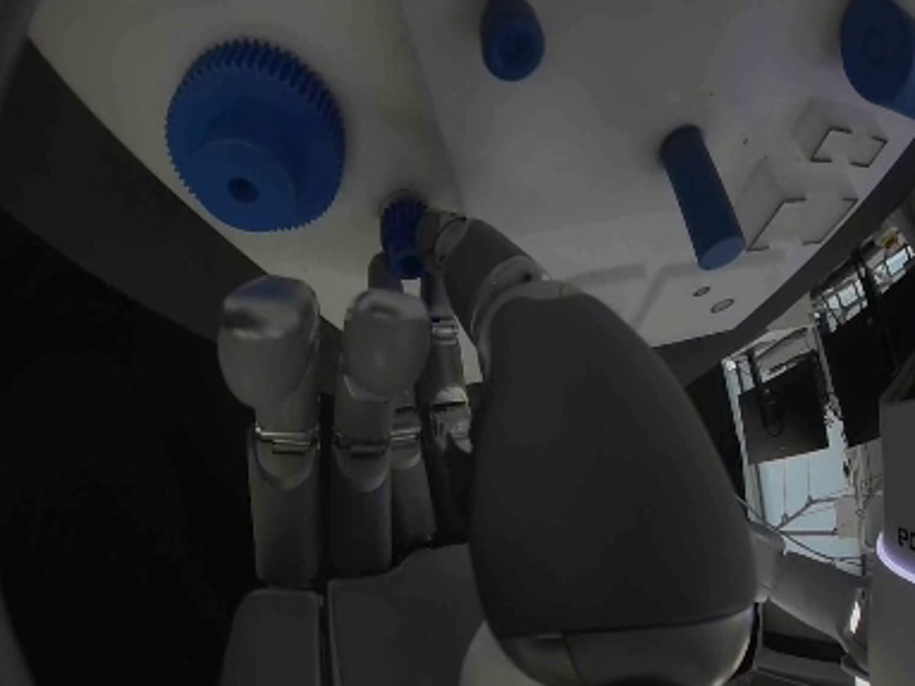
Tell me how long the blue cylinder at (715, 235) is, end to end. 4.0 centimeters, roughly.
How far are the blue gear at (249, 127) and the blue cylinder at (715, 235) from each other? 13.4 centimeters or so.
